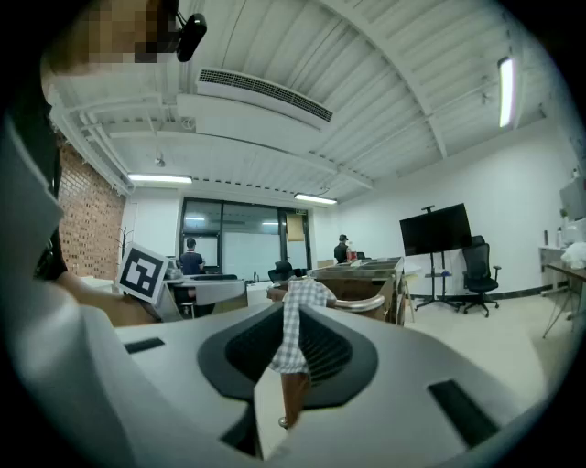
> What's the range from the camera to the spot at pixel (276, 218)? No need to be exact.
3.9 m
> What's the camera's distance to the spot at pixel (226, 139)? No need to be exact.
1.5 m
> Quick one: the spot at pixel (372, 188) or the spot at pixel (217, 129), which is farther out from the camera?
The spot at pixel (372, 188)
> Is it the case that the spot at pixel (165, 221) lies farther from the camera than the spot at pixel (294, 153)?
Yes
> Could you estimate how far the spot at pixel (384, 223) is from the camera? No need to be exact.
2.9 m
